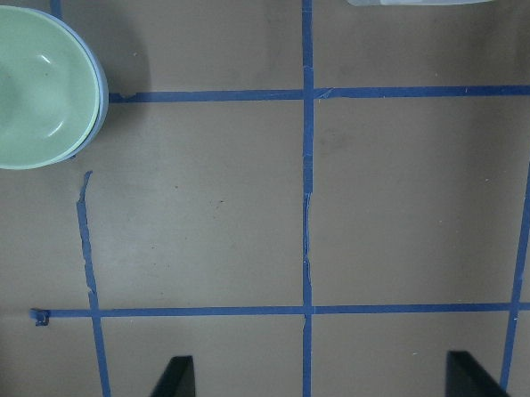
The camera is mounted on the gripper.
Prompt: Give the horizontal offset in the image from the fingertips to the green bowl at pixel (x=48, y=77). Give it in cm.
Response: left: 25

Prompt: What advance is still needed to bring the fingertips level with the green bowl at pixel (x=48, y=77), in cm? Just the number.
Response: 27

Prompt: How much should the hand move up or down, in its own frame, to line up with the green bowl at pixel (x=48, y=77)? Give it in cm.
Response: up: 16

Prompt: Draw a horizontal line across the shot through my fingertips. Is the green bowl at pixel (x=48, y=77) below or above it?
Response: above

